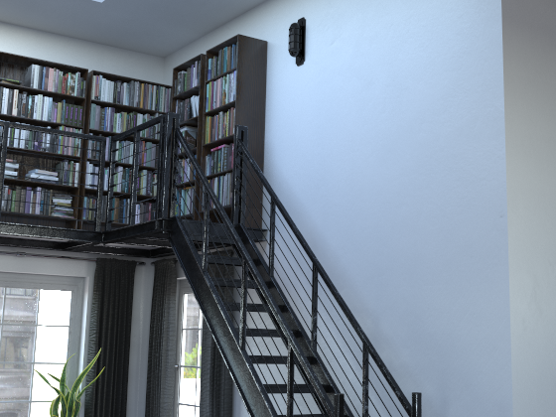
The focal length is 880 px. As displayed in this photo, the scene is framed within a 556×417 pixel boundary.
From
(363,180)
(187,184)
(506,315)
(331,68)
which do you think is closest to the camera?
(506,315)

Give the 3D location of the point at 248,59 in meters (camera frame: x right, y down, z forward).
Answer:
(-0.25, -1.25, 7.32)

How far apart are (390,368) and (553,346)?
1.09 metres

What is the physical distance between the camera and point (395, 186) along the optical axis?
19.3 ft

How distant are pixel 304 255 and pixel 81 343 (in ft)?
9.31

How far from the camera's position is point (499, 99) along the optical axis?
5168 mm

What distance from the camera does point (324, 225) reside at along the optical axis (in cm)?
650

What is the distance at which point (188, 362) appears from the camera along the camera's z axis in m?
8.31

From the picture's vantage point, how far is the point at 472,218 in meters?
5.26

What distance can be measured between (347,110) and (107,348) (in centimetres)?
350

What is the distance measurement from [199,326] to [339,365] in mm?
2304

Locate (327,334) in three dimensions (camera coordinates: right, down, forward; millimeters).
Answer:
(352, 894, 6334)

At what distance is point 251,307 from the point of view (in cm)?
619

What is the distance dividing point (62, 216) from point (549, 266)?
4596mm

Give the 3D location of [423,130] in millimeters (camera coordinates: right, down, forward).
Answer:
(948, -508, 5700)

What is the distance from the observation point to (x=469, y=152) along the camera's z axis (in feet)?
17.5

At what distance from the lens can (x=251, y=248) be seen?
6.76 m

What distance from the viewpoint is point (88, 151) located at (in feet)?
27.2

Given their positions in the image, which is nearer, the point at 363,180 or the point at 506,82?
the point at 506,82

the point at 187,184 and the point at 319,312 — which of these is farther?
the point at 187,184

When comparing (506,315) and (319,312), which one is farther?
(319,312)

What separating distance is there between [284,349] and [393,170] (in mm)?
1740

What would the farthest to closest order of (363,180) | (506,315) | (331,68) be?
(331,68), (363,180), (506,315)
